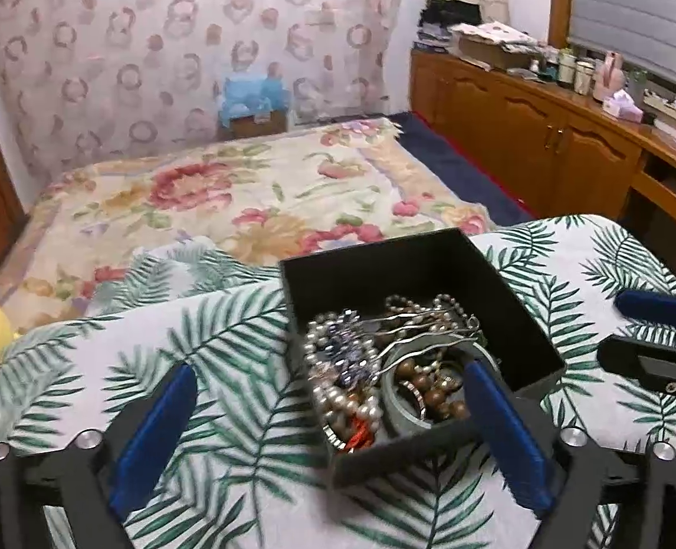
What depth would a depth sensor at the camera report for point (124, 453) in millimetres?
65 mm.

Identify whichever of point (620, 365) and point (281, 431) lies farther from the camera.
Point (281, 431).

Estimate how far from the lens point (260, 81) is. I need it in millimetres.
1737 mm.

